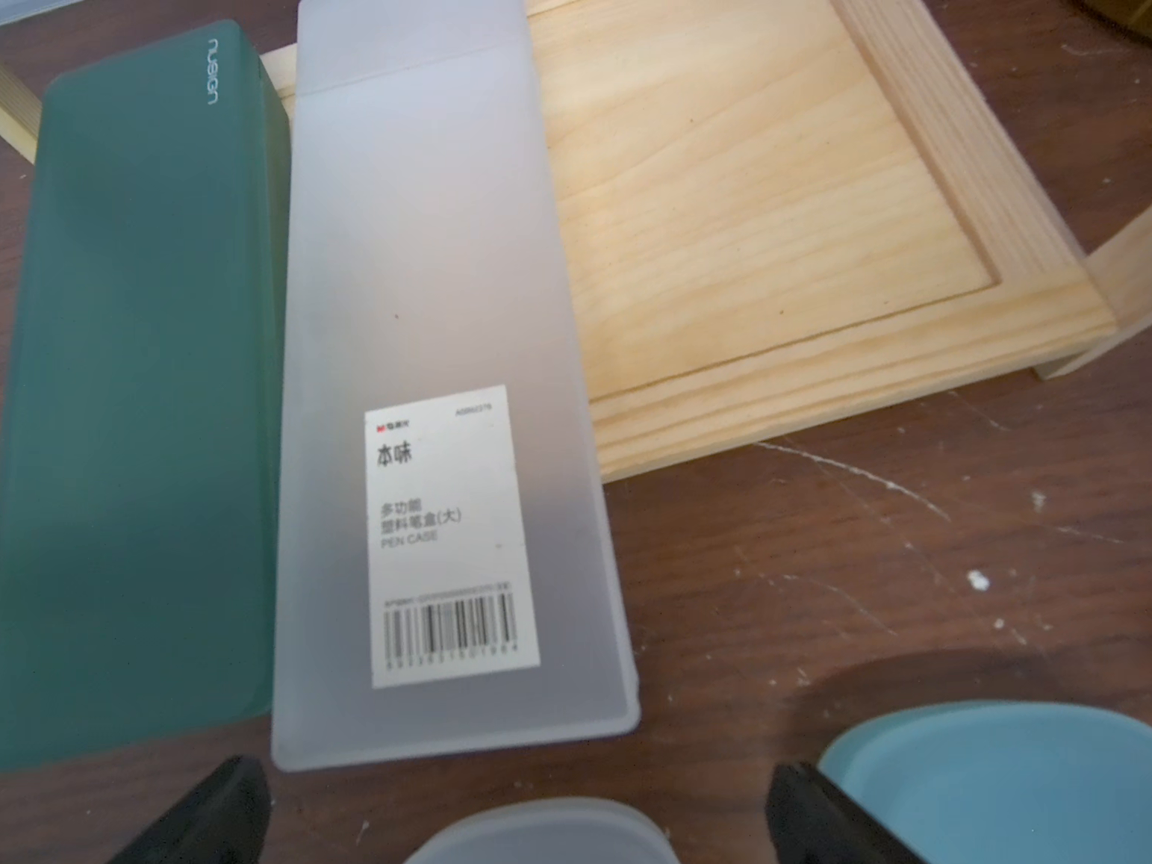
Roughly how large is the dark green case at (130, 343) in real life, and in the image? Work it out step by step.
Actual size: about 19.5 cm
Edge pixels: (117, 747), (141, 48)
Apparent size = sqrt((141 - 117)^2 + (747 - 48)^2) = 699 px
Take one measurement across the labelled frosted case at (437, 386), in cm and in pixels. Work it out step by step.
Actual size: about 7.6 cm
Edge pixels: (284, 386), (585, 386)
Apparent size = 585 - 284 = 301 px
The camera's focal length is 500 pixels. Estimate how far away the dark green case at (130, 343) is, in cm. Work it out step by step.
Distance = focal length * actual size / apparent size = 500 * 19.5 / 699 = 13.9 cm
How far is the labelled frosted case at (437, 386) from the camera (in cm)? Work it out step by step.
Distance = focal length * actual size / apparent size = 500 * 7.6 / 301 = 12.6 cm
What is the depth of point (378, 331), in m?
0.13
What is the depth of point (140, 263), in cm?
14.1
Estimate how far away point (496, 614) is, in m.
0.10
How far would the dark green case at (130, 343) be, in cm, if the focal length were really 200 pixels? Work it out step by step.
Distance = focal length * actual size / apparent size = 200 * 19.5 / 699 = 5.6 cm
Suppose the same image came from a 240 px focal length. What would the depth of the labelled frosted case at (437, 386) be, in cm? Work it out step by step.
Distance = focal length * actual size / apparent size = 240 * 7.6 / 301 = 6.1 cm
